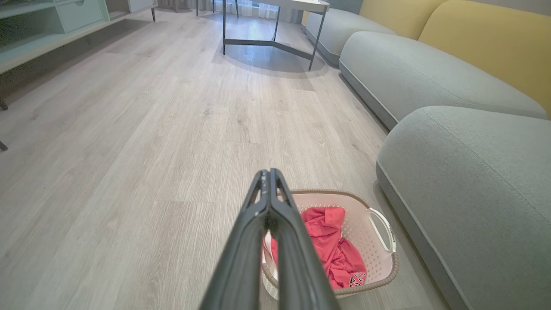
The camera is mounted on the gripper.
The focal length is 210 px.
### What's the distance from my viewpoint to pixel (139,222) (inches)? No need to be exact. Spell it out.
Twenty-three inches.

### Which is farther out, pixel (503,43) or pixel (338,69)?
Pixel (338,69).

### Estimate depth: pixel (83,109). Give it in inches. No need to be exact. Spell it out.
Thirty-seven inches.

### Q: distance between pixel (83,109) and pixel (503,43) (inches)? No need to be exact. Spell it out.
Ninety inches.

### How far would I have to move to get from pixel (139,222) to pixel (423,263) in a straight line (inches)? No need to be exact. Spell it out.
Thirty-two inches.

### Need the closer of pixel (69,290) and pixel (423,263) to the camera.
Pixel (69,290).

### Is pixel (100,270) less than 7.9 inches from the camera?
No.

### How much distance lies between pixel (338,69) and pixel (100,270), point to point (inches)? No need to be exact. Spell it out.
Seventy-eight inches.

